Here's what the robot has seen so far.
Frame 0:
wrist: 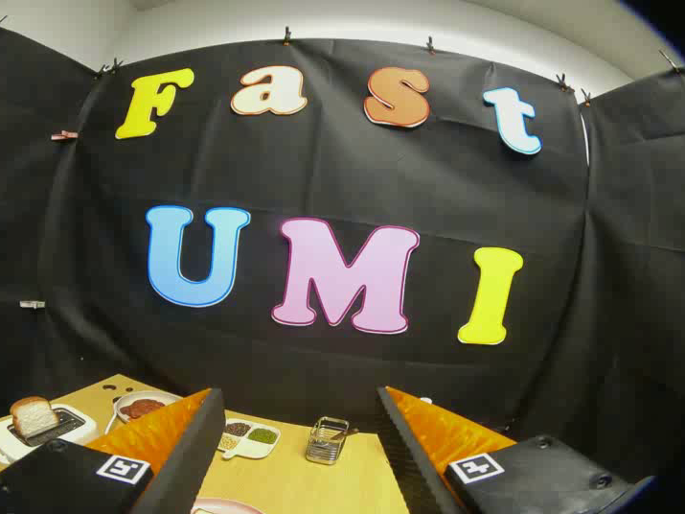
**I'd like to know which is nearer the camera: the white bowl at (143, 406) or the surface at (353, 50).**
white bowl at (143, 406)

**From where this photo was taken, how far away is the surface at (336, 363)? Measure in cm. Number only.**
77.1

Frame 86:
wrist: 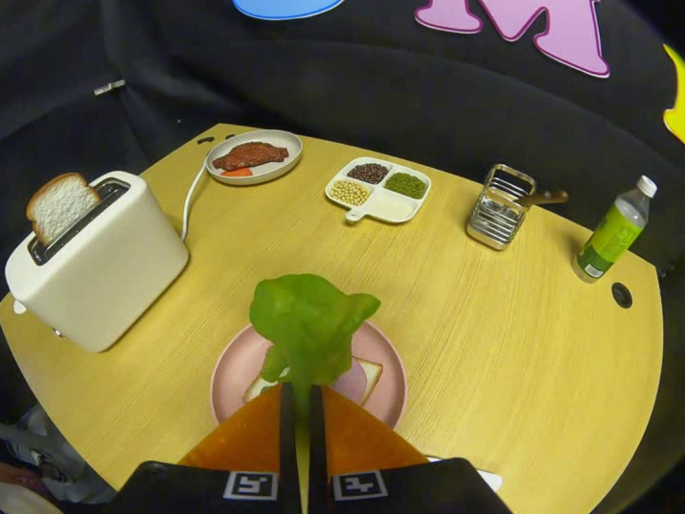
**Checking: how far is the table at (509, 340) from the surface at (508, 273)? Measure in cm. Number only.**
11.7

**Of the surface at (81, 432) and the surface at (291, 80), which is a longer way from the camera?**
surface at (291, 80)

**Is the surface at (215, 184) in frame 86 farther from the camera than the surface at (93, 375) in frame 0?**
No.

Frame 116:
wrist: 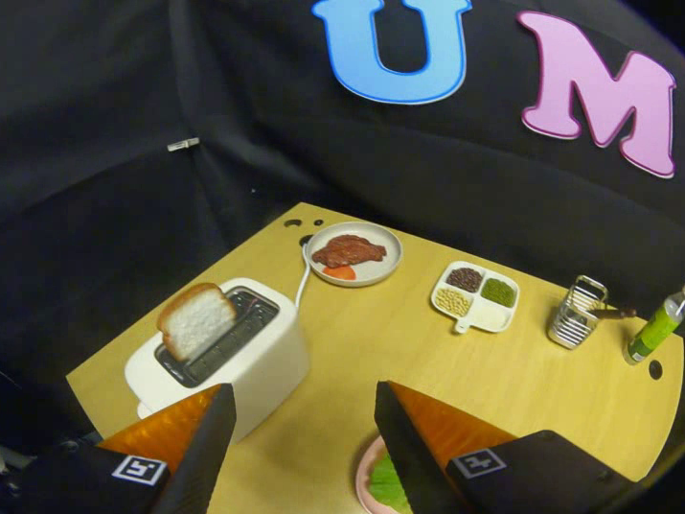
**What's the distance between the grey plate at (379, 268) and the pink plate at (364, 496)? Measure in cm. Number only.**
46.4

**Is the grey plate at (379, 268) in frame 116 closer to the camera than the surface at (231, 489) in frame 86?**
No.

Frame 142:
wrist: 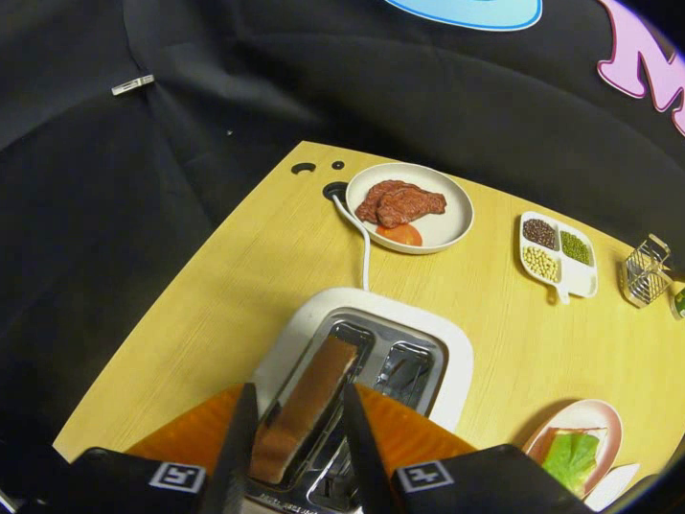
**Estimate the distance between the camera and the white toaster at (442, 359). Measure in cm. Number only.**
17.2

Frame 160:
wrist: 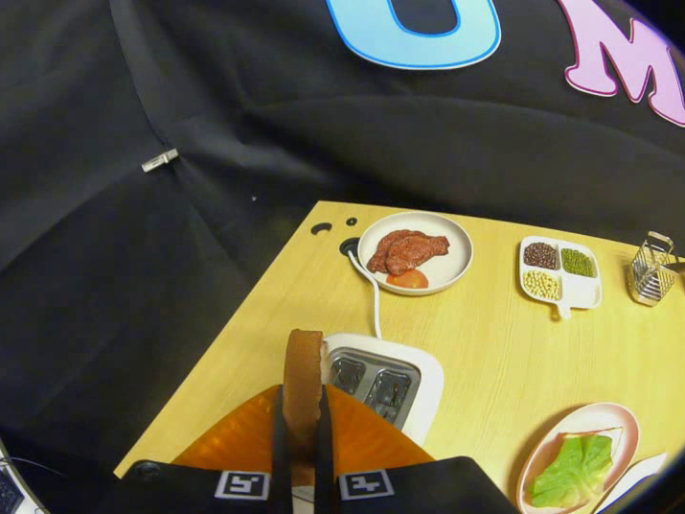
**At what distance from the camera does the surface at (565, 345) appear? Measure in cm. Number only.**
35.2

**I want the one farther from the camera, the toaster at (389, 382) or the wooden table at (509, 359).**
wooden table

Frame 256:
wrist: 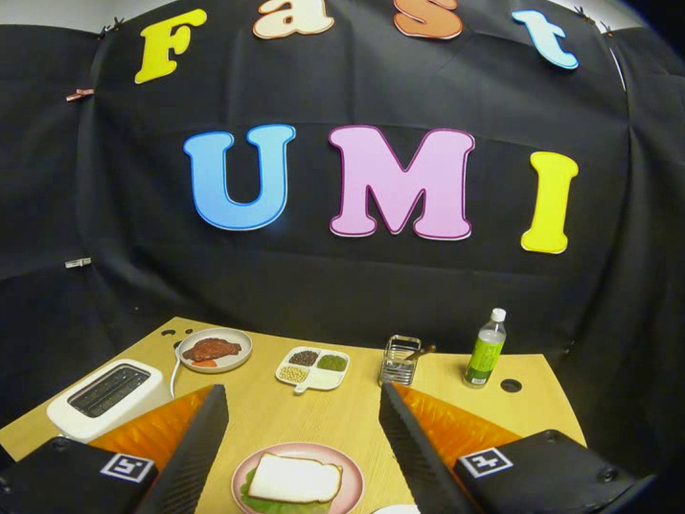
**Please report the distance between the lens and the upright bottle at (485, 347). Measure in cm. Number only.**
56.4

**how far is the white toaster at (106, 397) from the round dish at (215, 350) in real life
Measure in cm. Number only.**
39.3

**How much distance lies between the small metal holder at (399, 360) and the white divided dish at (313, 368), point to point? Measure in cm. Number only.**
19.4

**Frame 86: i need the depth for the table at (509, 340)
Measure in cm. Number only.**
33.4

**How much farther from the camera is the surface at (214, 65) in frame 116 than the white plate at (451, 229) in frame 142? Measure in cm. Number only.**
22.5

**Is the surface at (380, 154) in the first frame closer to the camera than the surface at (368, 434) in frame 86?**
No.

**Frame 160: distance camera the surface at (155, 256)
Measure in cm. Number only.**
67.3

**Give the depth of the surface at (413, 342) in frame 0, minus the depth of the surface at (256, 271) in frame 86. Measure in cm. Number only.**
37.0

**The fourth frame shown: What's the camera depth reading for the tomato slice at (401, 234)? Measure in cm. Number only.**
44.3

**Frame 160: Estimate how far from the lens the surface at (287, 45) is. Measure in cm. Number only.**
46.5

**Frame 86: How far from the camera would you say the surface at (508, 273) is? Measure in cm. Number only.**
40.3

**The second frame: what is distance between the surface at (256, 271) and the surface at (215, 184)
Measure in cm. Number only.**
26.2

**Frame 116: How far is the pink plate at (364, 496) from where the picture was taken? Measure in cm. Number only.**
25.8

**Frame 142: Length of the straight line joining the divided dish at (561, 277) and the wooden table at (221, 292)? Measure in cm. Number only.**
48.9

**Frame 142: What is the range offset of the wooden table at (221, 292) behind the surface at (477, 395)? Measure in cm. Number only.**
10.2

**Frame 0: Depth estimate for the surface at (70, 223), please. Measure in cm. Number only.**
79.9

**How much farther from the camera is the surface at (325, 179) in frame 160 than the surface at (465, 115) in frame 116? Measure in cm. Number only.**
19.7

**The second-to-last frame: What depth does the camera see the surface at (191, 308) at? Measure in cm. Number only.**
77.7

